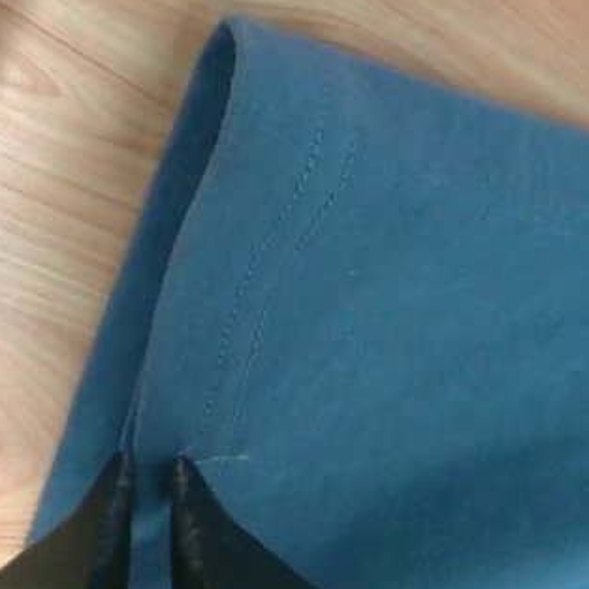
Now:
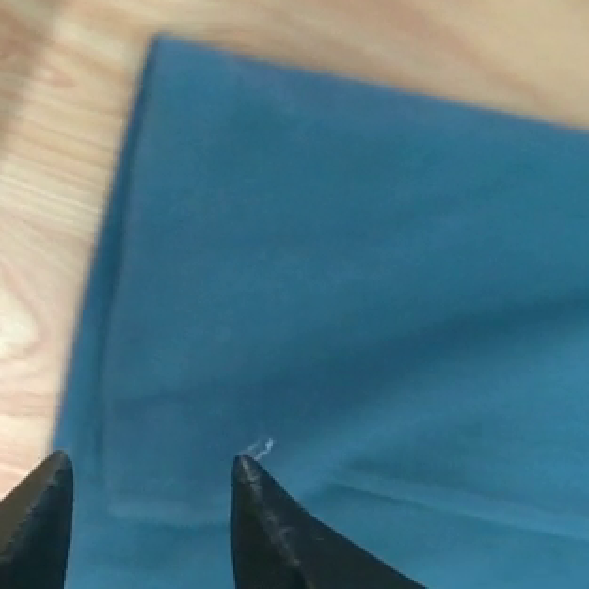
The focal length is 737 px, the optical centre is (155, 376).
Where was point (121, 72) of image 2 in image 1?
[134, 78]
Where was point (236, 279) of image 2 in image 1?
[276, 392]
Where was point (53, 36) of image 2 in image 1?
[28, 9]
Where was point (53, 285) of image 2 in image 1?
[13, 384]
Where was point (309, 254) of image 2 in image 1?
[385, 366]
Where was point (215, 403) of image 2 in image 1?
hidden
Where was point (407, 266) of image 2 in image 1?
[518, 389]
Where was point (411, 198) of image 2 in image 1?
[543, 299]
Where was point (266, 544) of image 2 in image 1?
on the gripper
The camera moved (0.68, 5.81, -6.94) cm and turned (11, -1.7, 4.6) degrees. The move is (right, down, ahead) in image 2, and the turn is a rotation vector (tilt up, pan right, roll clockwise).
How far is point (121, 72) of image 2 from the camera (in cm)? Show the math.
In image 1: (134, 78)
Lens distortion: small
Without the rotation = (134, 78) rotated by (-11, 1.7, -4.6) degrees = (139, 234)
Shift in y = 234 - 72 = 162 px
Pixels from centre = 234 - 376 = -142 px
Depth = (focal length * move down - pixels from centre * move ahead) / shift = (737 * 5.81 - (-142) * (-6.94)) / 162 = (4281.97 - 985.48) / 162 = 3296.49 / 162 = 20.3 cm
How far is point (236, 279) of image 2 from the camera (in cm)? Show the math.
In image 1: (276, 392)
Lens distortion: small
Without the rotation = (276, 392) rotated by (-11, 1.7, -4.6) degrees = (308, 525)
Shift in y = 525 - 279 = 246 px
Pixels from centre = 525 - 376 = 149 px
Depth = (focal length * move down - pixels from centre * move ahead) / shift = (737 * 5.81 - 149 * (-6.94)) / 246 = (4281.97 - (-1034.06)) / 246 = 5316.03 / 246 = 21.6 cm
